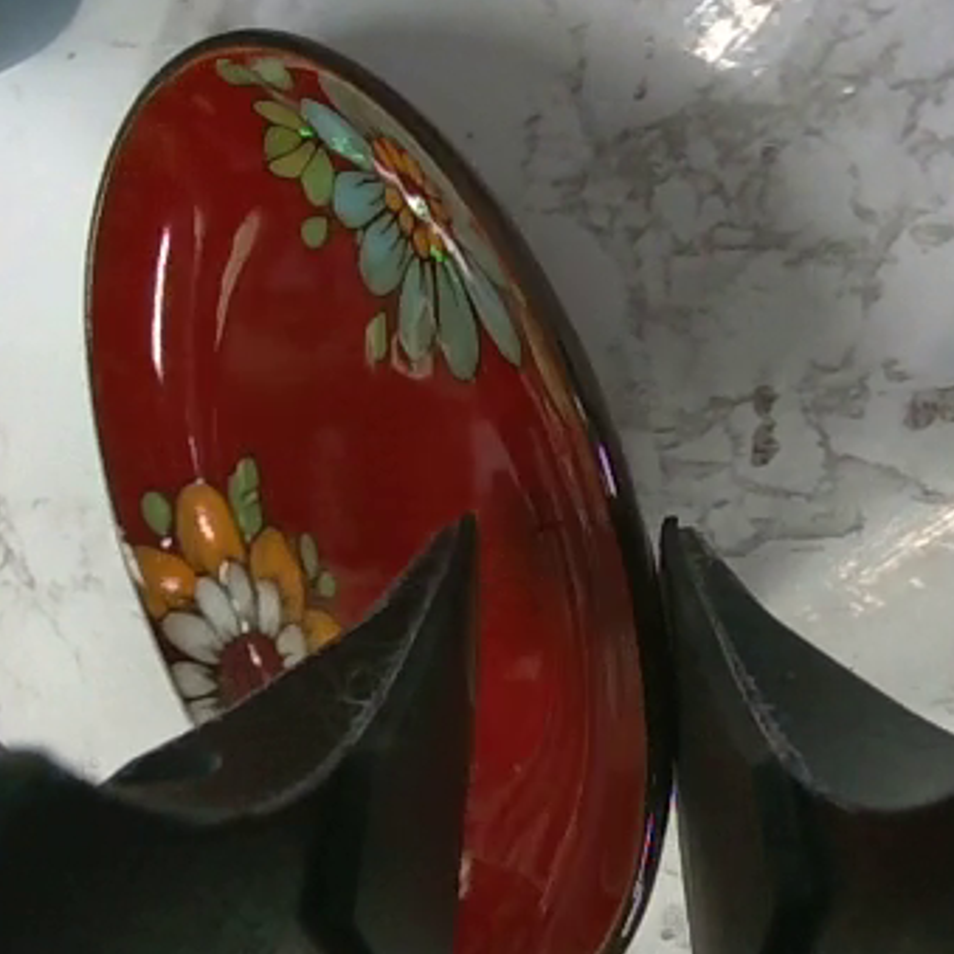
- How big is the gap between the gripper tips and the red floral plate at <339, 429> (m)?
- 0.067 m
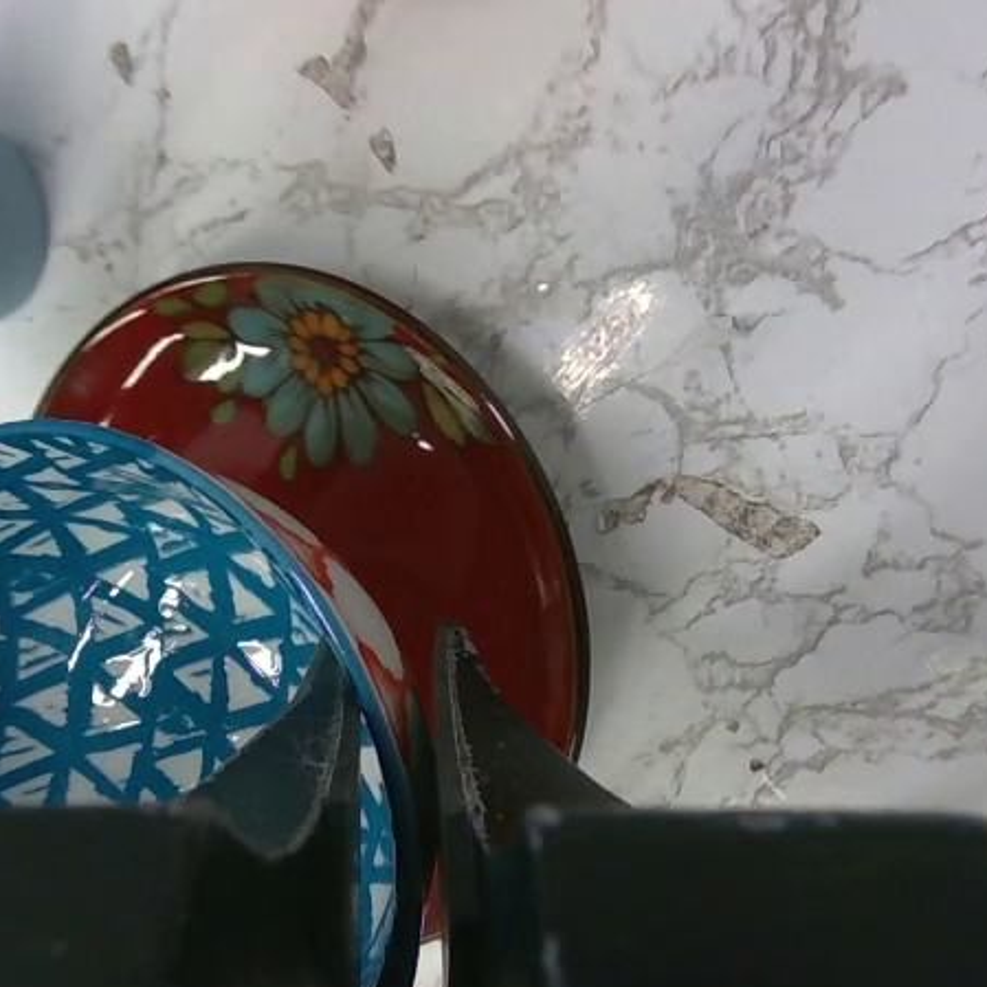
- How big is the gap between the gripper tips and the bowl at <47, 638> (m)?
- 0.074 m
